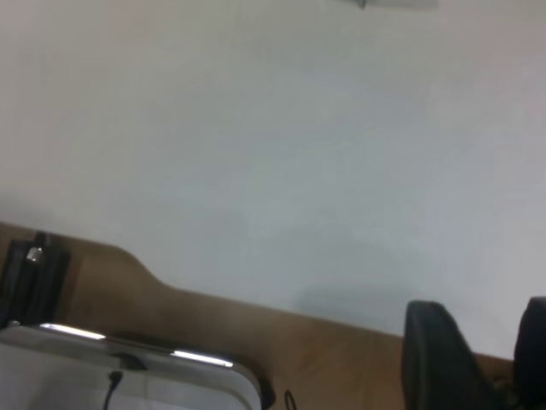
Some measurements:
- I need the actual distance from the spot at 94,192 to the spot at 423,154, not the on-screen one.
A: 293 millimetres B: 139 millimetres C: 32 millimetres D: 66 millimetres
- A
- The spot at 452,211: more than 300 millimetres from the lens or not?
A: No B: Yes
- B
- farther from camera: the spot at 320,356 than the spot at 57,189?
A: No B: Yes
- B
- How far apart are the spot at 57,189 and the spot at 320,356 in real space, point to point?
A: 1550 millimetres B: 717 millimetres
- B
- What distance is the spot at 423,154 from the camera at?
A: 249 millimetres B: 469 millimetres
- B
